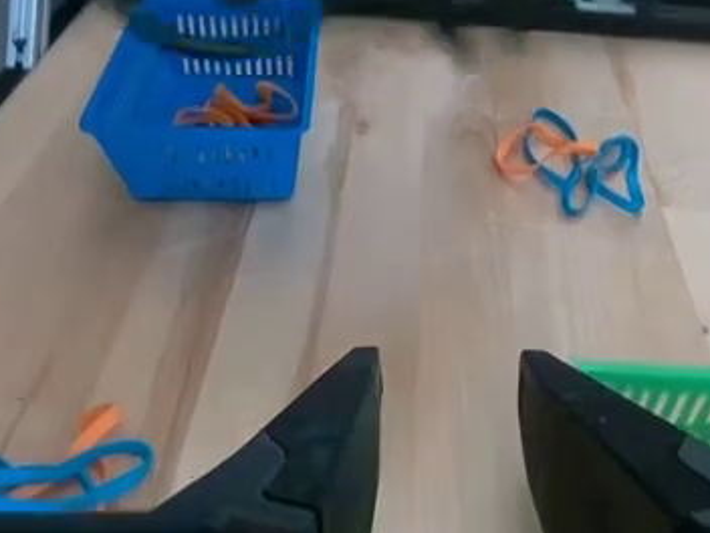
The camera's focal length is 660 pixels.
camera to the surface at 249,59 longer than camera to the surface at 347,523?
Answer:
Yes.
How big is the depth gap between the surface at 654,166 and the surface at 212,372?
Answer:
The depth gap between the surface at 212,372 and the farther surface at 654,166 is 10.6 cm.
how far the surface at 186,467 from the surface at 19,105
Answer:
Straight-line distance, the surface at 186,467 to the surface at 19,105: 29.3 cm.
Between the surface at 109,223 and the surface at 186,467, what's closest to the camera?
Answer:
The surface at 109,223 and the surface at 186,467 differ in depth, and the closer of them is the surface at 186,467.
